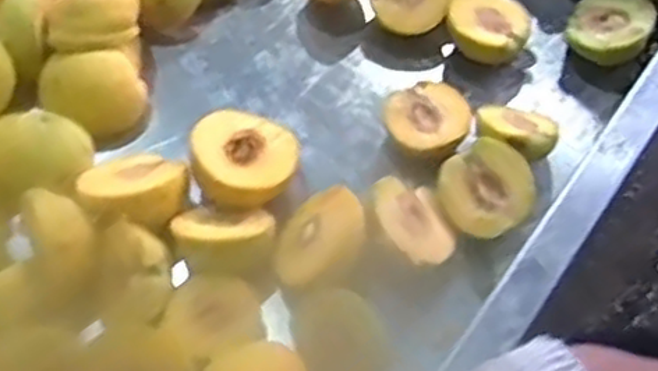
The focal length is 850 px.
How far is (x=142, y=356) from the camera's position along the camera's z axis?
469 millimetres

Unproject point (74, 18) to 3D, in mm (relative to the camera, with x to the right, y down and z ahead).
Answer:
(-166, -109, 556)

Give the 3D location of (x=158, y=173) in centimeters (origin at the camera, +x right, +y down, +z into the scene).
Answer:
(-10.0, -0.8, 50.7)

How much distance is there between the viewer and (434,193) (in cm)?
52.7

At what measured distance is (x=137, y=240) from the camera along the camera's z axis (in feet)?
1.573

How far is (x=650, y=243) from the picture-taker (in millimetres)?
992

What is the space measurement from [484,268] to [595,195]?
80 mm

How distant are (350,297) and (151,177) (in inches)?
5.30

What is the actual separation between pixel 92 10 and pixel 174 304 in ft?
0.678

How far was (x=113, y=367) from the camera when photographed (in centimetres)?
47.2

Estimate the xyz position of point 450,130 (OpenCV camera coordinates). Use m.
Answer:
(0.079, -0.036, 0.545)

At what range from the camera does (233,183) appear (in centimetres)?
50.2

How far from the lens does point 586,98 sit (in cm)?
59.4

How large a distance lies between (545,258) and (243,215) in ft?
0.579

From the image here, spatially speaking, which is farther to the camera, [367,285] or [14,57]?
[14,57]

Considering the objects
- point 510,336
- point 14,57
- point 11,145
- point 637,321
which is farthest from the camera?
point 637,321

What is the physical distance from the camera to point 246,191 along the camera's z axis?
50.3cm

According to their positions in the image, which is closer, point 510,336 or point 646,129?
point 510,336

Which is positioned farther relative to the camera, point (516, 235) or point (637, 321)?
point (637, 321)

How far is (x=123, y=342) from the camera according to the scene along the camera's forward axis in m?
0.472

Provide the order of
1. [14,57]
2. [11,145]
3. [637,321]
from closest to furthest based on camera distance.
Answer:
[11,145] → [14,57] → [637,321]

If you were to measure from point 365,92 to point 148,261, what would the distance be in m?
0.199

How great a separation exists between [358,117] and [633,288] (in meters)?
0.534
